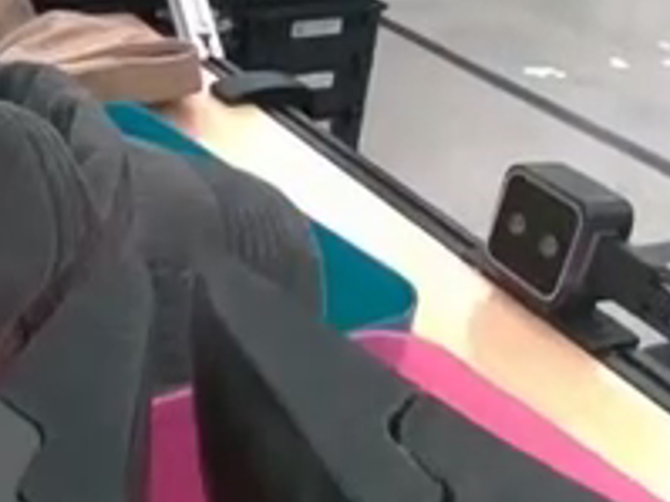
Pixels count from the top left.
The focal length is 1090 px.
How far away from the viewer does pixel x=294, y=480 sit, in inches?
3.0 inches.
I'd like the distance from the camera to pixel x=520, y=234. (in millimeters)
496 millimeters.
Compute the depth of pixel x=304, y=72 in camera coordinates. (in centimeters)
93.4 centimeters.
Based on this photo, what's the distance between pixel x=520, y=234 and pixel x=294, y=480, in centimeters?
42.7 centimeters.
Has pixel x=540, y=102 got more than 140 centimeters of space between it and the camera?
Yes.
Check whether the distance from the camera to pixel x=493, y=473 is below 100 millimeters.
Yes.
